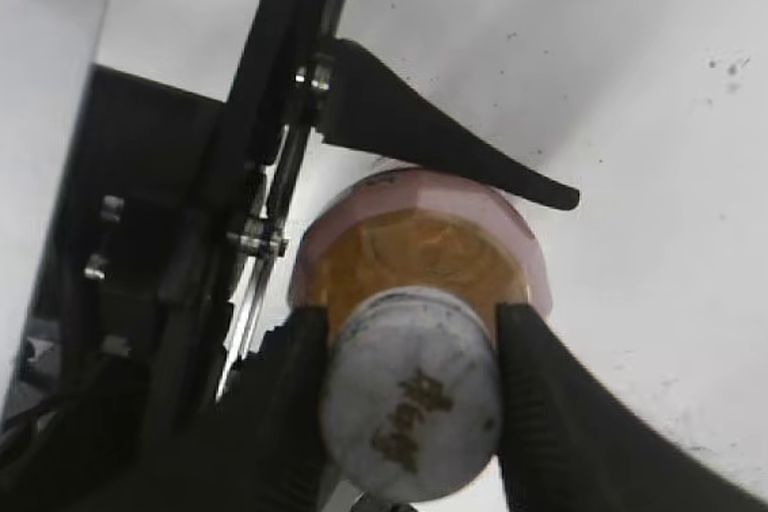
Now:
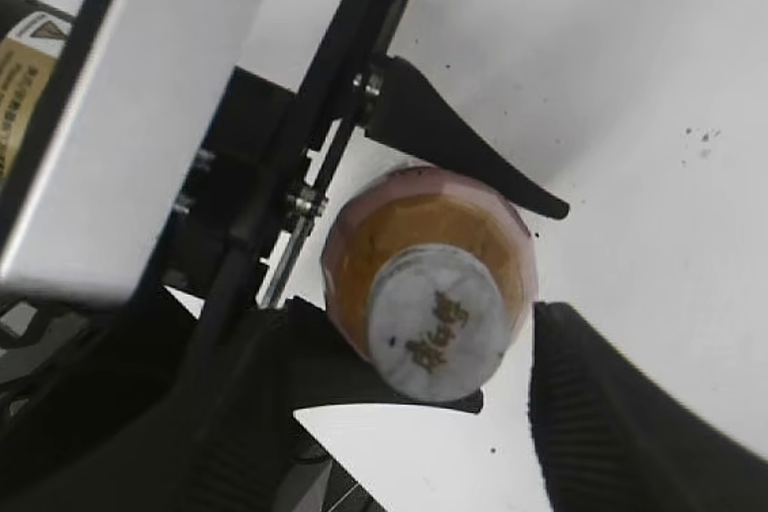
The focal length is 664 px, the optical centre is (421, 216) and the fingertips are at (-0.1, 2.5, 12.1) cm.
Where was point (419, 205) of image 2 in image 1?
[392, 225]
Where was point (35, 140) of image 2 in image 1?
out of view
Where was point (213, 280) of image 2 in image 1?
[158, 345]
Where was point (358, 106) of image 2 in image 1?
[306, 106]
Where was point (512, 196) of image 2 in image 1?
[509, 188]
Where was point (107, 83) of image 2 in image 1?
out of view
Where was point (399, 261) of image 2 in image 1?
[363, 318]
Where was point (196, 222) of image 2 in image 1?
[116, 286]
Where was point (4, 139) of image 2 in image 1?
out of view
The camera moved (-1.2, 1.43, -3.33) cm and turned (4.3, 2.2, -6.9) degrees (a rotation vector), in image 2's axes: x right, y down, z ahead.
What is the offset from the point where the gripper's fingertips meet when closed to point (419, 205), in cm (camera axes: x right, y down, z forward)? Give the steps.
Same point in image 1: (392, 225)
Lens distortion: small
Corrected for the turn = (392, 225) rotated by (-4.3, -2.2, 6.9) degrees = (362, 270)
Parallax in y = 270 − 205 = 65 px
Pixels from centre = 270 − 216 = 54 px
Depth = (focal length × move down − pixels from centre × move ahead) / parallax = (664 × 1.43 − 54 × (-3.33)) / 65 = (949.52 − (-179.82)) / 65 = 1129.34 / 65 = 17.4 cm
Right of the camera = (x − centre x) × depth / focal length = (419 − 421) × 17.4 / 664 = -0.1 cm
Down from the camera = (y − centre y) × depth / focal length = (205 − 216) × 17.4 / 664 = -0.3 cm
Offset = (right, down, depth) − fingertips = (-0.1, -0.3, 17.4) − (-0.1, 2.5, 12.1) = (0.0, -2.8, 5.3) cm
Between the fingers? no
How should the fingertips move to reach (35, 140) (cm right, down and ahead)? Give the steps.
Same point in image 1: out of view, so can't triangulate
Depth ≈ 10.7 cm
Right of the camera = (x − centre x) × depth / focal length = (35 − 421) × 10.7 / 664 = -6.2 cm
Down from the camera = (y − centre y) × depth / focal length = (140 − 216) × 10.7 / 664 = -1.2 cm
Offset = (right, down, depth) − fingertips = (-6.2, -1.2, 10.7) − (-0.1, 2.5, 12.1) = (-6.1, -3.7, -1.4) cm
Between the fingers? no
